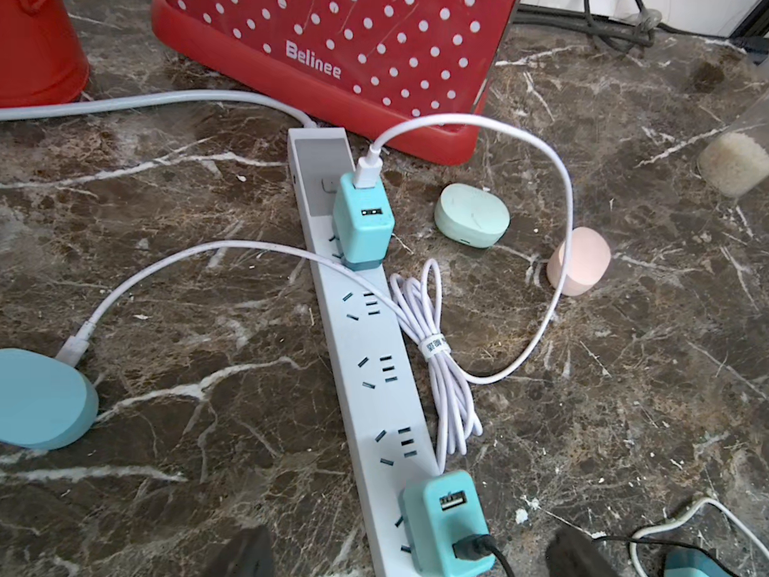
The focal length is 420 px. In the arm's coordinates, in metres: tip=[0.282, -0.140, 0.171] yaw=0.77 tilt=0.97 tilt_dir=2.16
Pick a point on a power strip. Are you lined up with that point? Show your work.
Power strip: pixel (376, 393)
Spot straight below the gripper: (331, 549)
Error right in the picture ≈ 0.017 m
Error up in the picture ≈ 0.075 m
Picture right, in the arm's axes = (cos(yaw), sin(yaw)) = (cos(0.77), sin(0.77)) = (0.718, 0.696)
Picture up, in the arm's axes = (-sin(yaw), cos(yaw)) = (-0.696, 0.718)
Move = error right × picture right + error up × picture up = 0.017 × (0.718, 0.696) + 0.075 × (-0.696, 0.718) = (-0.040, 0.066) m
Target = tip + move = (0.282, -0.140) + (-0.040, 0.066) = (0.242, -0.074) m
Distance to move = √((-0.040)² + 0.066²) = 0.077 m
Lined up (within 0.02 m)? 0.077 ≥ 0.02, so no
